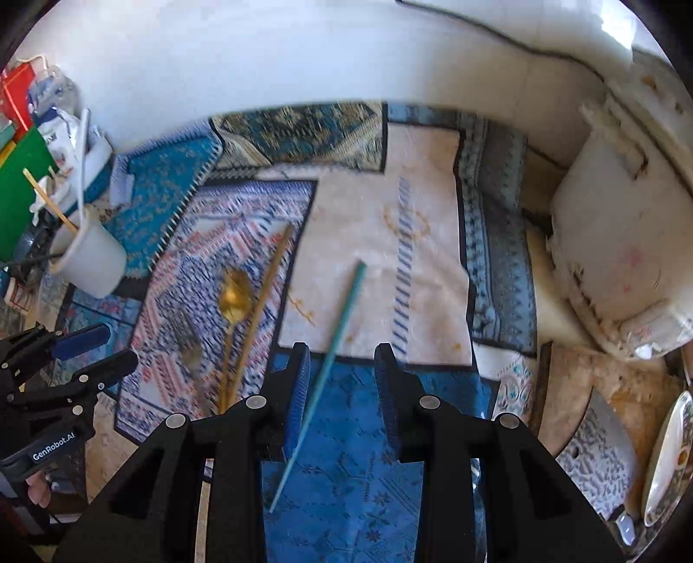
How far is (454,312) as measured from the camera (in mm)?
215

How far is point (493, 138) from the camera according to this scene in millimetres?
237

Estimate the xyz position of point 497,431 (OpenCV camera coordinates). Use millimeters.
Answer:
(47, 43, 60)

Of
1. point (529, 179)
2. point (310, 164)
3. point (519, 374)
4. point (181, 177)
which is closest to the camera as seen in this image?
point (519, 374)

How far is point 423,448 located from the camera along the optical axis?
0.065 metres

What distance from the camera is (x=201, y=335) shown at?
22.5 centimetres

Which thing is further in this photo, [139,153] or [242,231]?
[139,153]

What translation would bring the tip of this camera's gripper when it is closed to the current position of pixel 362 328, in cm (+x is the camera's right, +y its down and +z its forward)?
(1.9, -0.2, 9.0)

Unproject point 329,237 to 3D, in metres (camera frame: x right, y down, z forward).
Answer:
(-0.009, -0.047, 0.257)

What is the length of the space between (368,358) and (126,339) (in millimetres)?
263

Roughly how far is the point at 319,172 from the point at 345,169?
0.101 ft

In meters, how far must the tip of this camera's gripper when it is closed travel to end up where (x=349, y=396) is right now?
0.084

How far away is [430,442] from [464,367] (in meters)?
0.145

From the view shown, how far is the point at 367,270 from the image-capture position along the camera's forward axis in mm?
241

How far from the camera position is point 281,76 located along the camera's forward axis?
24.6cm

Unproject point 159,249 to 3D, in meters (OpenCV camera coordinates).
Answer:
(-0.222, -0.045, 0.275)

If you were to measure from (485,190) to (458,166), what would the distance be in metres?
0.044

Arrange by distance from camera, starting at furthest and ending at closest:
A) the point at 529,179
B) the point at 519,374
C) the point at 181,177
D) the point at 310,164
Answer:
1. the point at 181,177
2. the point at 310,164
3. the point at 529,179
4. the point at 519,374

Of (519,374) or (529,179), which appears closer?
(519,374)

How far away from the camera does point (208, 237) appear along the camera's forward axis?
0.271 m

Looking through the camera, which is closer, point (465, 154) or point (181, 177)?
point (465, 154)

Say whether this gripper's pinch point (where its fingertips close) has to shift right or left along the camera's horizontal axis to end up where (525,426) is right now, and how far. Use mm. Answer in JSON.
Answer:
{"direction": "right", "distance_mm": 56}

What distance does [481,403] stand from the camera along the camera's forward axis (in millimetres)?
168

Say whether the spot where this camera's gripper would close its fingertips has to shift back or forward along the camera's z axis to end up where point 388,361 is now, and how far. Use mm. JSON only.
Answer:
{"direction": "back", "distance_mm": 27}

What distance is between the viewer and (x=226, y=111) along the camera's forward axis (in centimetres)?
29.8

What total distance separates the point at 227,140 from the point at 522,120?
1.330 feet

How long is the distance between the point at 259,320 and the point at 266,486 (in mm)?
146
